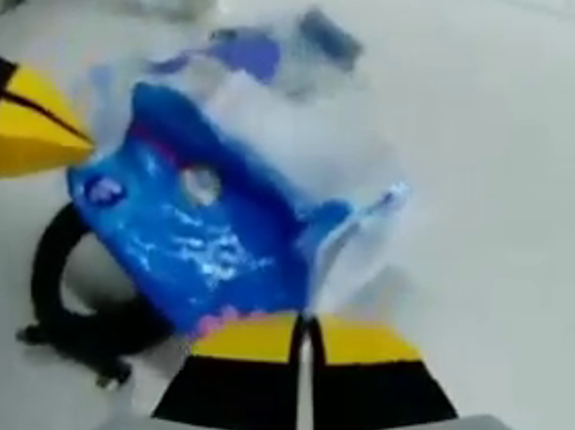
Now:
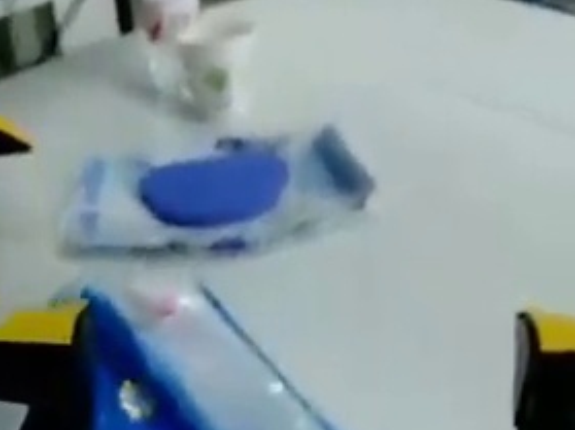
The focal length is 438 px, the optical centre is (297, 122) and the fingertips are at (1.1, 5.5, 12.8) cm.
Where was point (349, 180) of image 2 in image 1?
[338, 48]
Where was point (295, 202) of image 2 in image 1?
[291, 72]
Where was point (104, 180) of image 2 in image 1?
[112, 79]
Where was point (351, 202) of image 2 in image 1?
[342, 65]
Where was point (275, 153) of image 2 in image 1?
[266, 36]
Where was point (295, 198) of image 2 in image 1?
[290, 69]
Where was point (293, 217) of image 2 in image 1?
[291, 84]
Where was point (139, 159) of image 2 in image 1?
[141, 57]
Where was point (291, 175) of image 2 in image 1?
[283, 52]
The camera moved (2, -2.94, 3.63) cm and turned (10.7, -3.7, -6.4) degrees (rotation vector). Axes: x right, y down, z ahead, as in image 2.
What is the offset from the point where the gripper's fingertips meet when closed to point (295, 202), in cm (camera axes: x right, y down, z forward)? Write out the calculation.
Match in image 1: (291, 72)
Lens distortion: small
Without the rotation = (291, 72) rotated by (-10.7, 3.7, 6.4) degrees = (320, 155)
Parallax in y = 155 − 202 = -47 px
Pixels from centre = 155 − 122 = 33 px
Depth = (focal length × move down − pixels from centre × move ahead) ÷ parallax = (438 × (-2.94) − 33 × 3.63) ÷ (-47) = (-1287.72 − 119.79) ÷ (-47) = -1407.51 ÷ (-47) = 29.9 cm
Right of the camera = (x − centre x) × depth ÷ focal length = (295 − 297) × 29.9 ÷ 438 = -0.1 cm
Down from the camera = (y − centre y) × depth ÷ focal length = (202 − 122) × 29.9 ÷ 438 = 5.5 cm
From the fingertips = (right, down, depth) − fingertips = (-0.1, 5.5, 29.9) − (1.1, 5.5, 12.8) = (-1.2, 0.0, 17.1) cm
Is that point where the fingertips would close? no
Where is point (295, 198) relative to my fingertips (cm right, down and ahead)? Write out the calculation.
Match in image 1: (290, 69)
Lens distortion: small
Without the rotation = (290, 69) rotated by (-10.7, 3.7, 6.4) degrees = (320, 152)
Parallax in y = 152 − 198 = -46 px
Pixels from centre = 152 − 122 = 30 px
Depth = (focal length × move down − pixels from centre × move ahead) ÷ parallax = (438 × (-2.94) − 30 × 3.63) ÷ (-46) = (-1287.72 − 108.9) ÷ (-46) = -1396.62 ÷ (-46) = 30.4 cm
Right of the camera = (x − centre x) × depth ÷ focal length = (295 − 297) × 30.4 ÷ 438 = -0.1 cm
Down from the camera = (y − centre y) × depth ÷ focal length = (198 − 122) × 30.4 ÷ 438 = 5.3 cm
From the fingertips = (right, down, depth) − fingertips = (-0.1, 5.3, 30.4) − (1.1, 5.5, 12.8) = (-1.2, -0.2, 17.6) cm
Is that point where the fingertips would close? no
